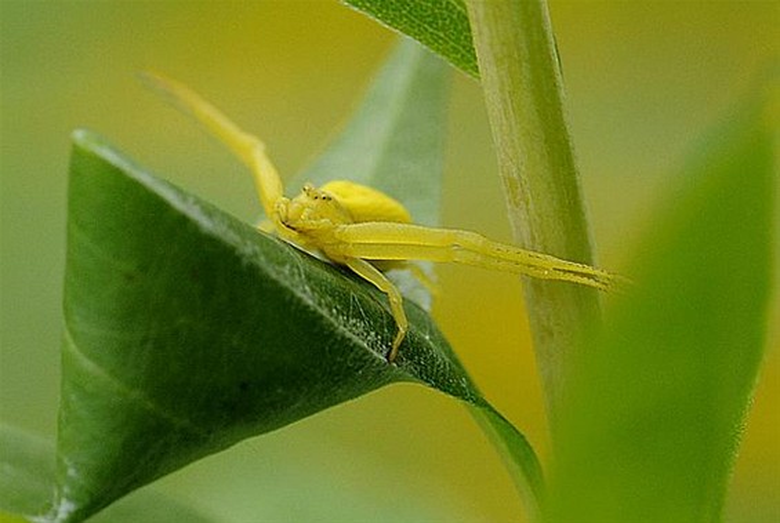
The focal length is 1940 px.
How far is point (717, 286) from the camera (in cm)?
5.7
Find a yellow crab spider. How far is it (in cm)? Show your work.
Location: (369, 222)
Edge pixels: (145, 77), (609, 289)
Size in pixels = √((609 - 145)² + (289 - 77)²) = 510 px
Real size ≈ 2.3 cm
Depth = focal length · real size / size in pixels = 1940 · 2.3 / 510 = 8.7 cm
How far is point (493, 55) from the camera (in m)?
0.07
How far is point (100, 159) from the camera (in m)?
0.06
